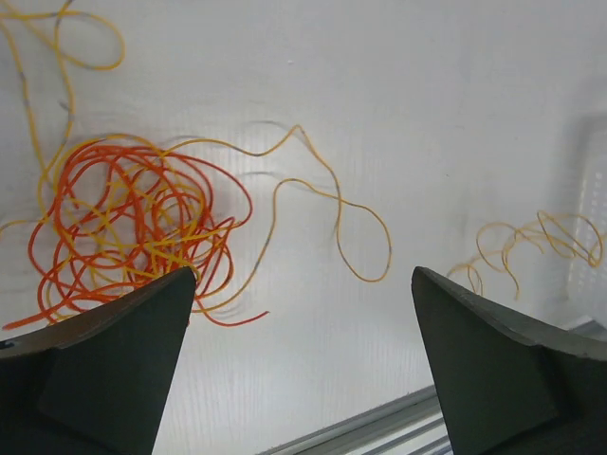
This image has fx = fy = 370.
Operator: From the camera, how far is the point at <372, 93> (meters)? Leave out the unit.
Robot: 0.274
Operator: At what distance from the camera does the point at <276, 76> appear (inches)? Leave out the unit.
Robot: 9.4
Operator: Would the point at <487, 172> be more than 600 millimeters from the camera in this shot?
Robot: nope
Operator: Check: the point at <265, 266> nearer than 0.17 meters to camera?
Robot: nope
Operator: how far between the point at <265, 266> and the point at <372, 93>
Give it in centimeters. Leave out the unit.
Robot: 15.0
